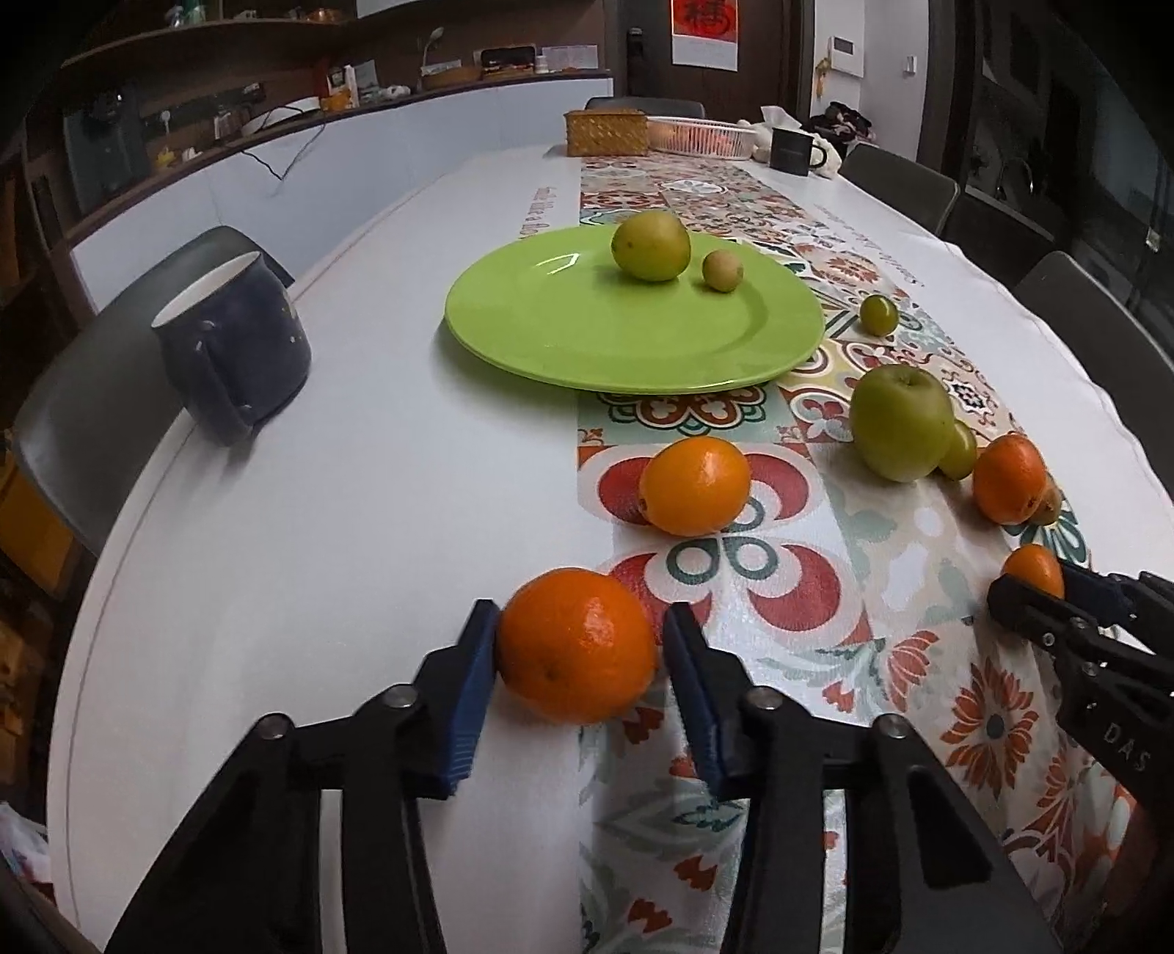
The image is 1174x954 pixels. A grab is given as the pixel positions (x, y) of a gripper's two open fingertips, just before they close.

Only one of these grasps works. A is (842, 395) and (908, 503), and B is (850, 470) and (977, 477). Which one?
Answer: A

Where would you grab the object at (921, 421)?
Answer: [[824, 400], [952, 487]]

